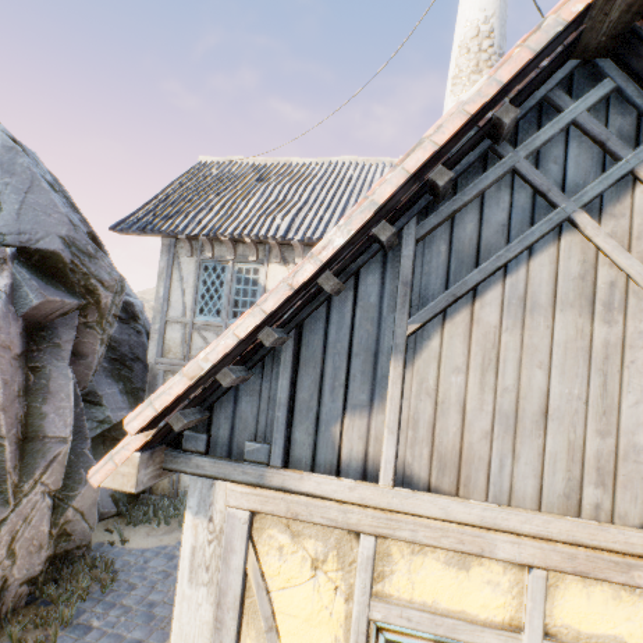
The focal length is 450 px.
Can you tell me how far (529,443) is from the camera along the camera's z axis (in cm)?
237

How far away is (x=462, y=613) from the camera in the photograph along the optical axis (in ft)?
7.77

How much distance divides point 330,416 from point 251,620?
1.26 metres

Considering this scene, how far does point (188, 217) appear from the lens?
9.92m

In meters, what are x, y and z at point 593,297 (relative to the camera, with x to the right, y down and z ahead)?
(1.43, -0.13, 2.34)

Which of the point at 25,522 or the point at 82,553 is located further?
the point at 82,553

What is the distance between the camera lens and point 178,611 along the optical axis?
271 centimetres

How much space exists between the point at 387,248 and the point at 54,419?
228 inches

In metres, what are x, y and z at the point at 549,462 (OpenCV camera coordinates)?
(1.19, 0.74, 2.34)

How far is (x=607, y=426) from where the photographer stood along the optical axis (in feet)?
7.53

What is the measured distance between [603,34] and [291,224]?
7.41m

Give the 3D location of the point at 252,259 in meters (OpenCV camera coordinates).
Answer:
(-1.47, -1.33, 9.45)

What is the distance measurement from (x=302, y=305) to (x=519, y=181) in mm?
1387

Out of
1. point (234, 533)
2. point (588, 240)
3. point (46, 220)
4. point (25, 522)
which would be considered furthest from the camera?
point (46, 220)

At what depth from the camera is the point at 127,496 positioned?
9.22 m

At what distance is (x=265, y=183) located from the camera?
11.3 m

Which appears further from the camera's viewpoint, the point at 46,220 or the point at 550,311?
the point at 46,220

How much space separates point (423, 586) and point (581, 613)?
0.76 meters

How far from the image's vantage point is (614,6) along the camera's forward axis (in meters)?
1.99

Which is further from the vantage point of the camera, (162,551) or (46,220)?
(162,551)

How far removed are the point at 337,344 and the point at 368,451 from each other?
63 cm

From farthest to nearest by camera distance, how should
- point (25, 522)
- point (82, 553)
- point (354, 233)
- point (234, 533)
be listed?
point (82, 553)
point (25, 522)
point (234, 533)
point (354, 233)

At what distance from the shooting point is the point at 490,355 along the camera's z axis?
2.43m
